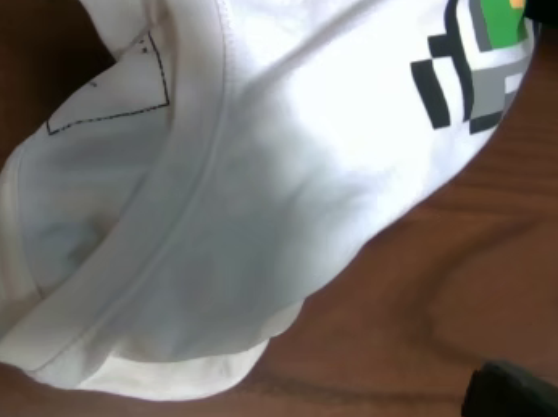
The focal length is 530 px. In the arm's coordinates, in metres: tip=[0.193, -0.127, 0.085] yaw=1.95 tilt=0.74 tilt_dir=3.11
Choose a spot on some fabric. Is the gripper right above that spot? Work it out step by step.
Fabric: pixel (307, 92)
Going straight down, the gripper lands at: (154, 361)
Offset right in the image ≈ 0.044 m
Offset up in the image ≈ 0.084 m
Image right, in the arm's axes = (cos(yaw), sin(yaw)) = (cos(1.95), sin(1.95)) = (-0.370, 0.929)
Image up, in the arm's axes = (-sin(yaw), cos(yaw)) = (-0.929, -0.370)
Move = offset right × image right + offset up × image up = 0.044 × (-0.370, 0.929) + 0.084 × (-0.929, -0.370) = (-0.094, 0.010) m
Target = tip + move = (0.193, -0.127) + (-0.094, 0.010) = (0.099, -0.117) m
Length of the move = √((-0.094)² + 0.010²) = 0.095 m
Lined up (within 0.02 m)? 0.095 ≥ 0.02, so no
